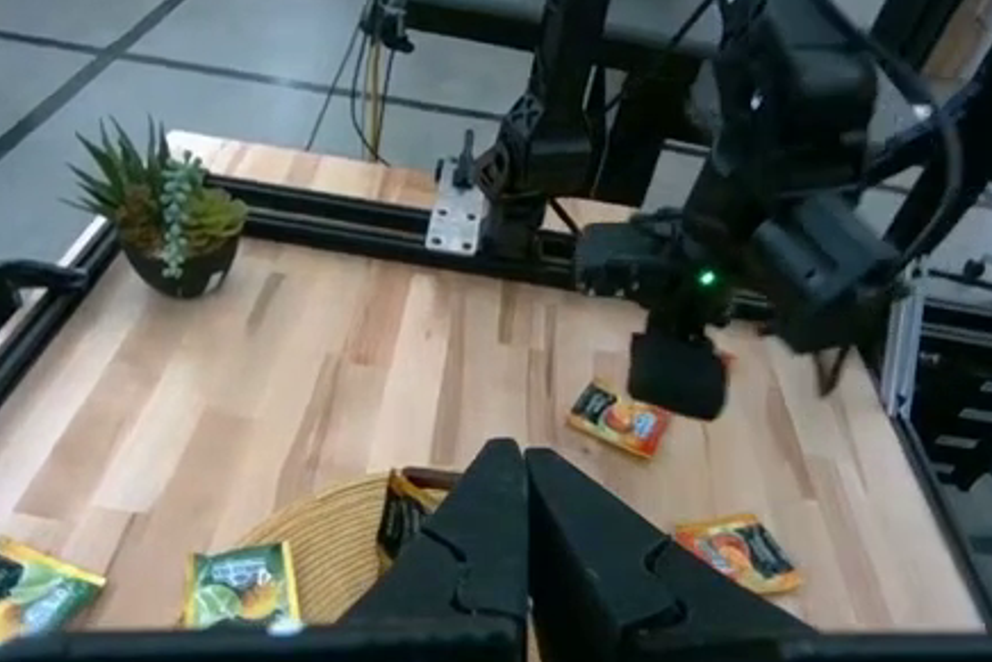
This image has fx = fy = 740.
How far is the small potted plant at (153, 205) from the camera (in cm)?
61.7
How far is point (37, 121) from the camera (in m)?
2.469
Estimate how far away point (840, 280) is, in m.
0.381
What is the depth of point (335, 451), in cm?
55.0
